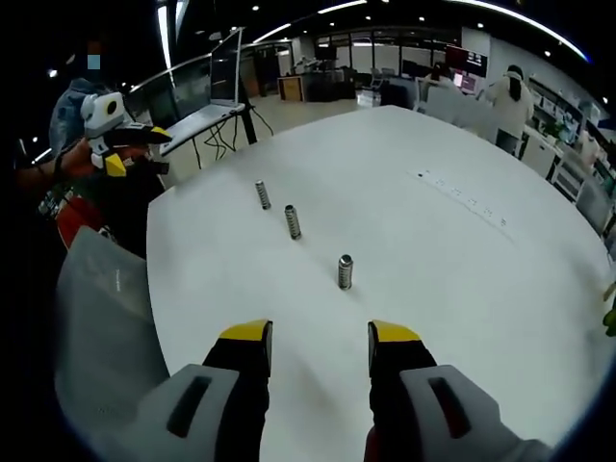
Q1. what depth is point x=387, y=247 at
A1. 28.1 cm.

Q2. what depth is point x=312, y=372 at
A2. 18.0 cm.

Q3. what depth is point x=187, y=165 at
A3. 259.4 cm.

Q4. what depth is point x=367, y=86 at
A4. 421.0 cm.

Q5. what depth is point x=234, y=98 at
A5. 42.9 cm.

